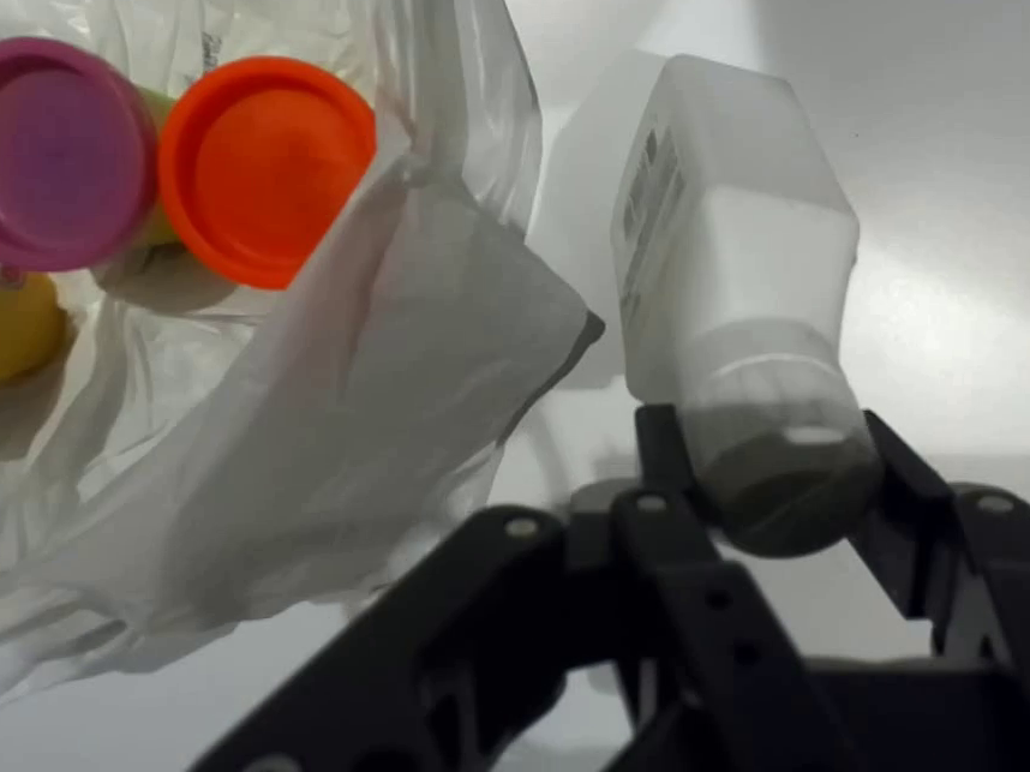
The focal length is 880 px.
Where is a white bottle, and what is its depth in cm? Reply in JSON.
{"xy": [735, 233], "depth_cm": 15.8}
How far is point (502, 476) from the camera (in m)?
0.26
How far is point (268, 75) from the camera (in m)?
0.19
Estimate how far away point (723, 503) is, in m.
0.14
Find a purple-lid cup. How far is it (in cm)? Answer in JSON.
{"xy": [47, 119], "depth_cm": 19.6}
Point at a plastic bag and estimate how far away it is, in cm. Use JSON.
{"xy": [211, 476], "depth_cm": 18.2}
